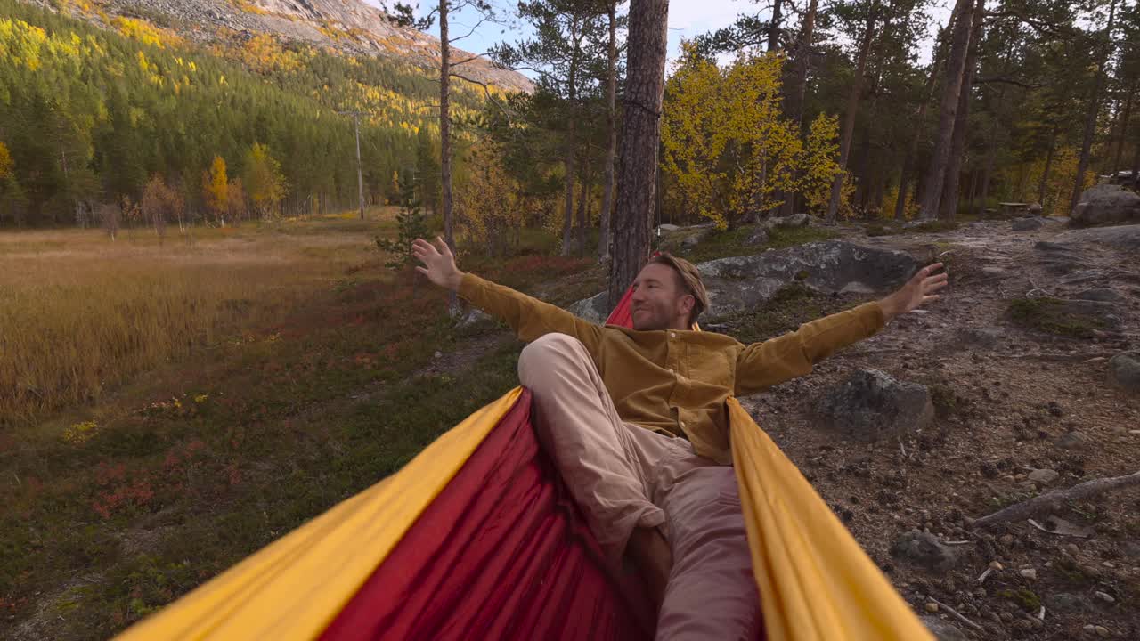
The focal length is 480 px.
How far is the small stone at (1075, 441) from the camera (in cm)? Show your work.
Endpoints: (1054, 441), (1090, 441)
Actual size ~ 26.3 cm
Size in the image = 1090 - 1054 = 36 px
Depth = focal length * actual size / size in the image = 480 * 26.3 / 36 = 350.7 cm
